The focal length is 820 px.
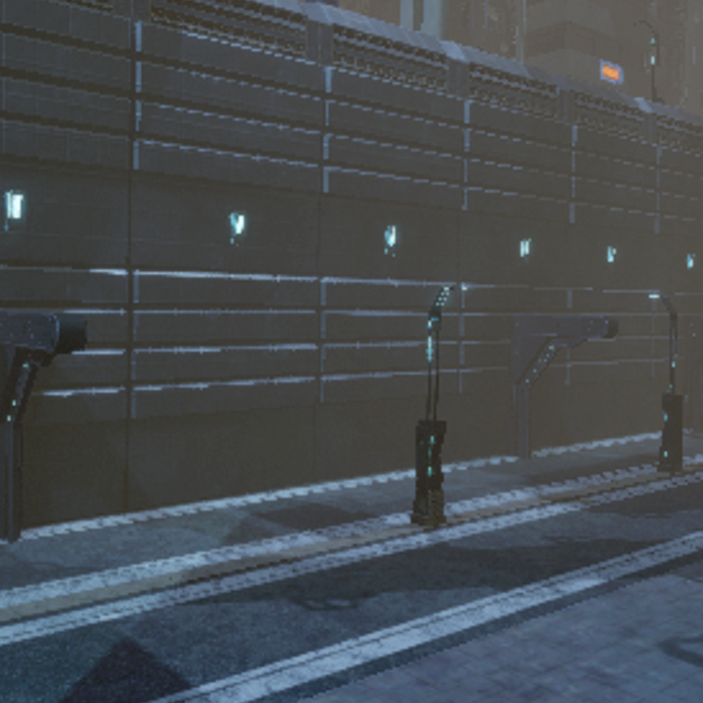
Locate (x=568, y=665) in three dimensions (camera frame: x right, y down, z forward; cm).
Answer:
(308, 457, 1261)

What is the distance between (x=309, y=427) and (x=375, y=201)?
7018 mm

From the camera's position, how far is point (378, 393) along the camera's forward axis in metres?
25.1

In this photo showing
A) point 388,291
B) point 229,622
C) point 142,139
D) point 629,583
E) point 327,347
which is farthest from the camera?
point 388,291

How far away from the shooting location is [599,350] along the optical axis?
3304 cm

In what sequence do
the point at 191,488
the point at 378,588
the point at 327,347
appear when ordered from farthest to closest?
the point at 327,347 → the point at 191,488 → the point at 378,588

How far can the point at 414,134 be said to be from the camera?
25508mm

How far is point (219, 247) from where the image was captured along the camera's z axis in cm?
2115

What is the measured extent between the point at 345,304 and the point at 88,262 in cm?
794

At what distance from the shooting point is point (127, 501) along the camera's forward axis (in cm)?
1982

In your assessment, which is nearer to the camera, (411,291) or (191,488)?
(191,488)

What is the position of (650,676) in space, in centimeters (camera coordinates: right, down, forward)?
(417, 460, 1245)

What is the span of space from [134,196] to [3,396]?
19.2 feet

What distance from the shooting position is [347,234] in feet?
79.3

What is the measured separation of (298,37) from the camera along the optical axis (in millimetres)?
22795

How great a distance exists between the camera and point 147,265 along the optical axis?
65.2ft

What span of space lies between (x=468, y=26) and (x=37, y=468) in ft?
117

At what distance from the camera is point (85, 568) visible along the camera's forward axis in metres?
15.6

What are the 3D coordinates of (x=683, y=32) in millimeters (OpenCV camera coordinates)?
(21806, -21448, 57199)

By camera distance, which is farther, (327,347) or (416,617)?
(327,347)

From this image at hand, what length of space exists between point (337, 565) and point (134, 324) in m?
7.54

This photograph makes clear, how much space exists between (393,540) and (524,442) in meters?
11.6
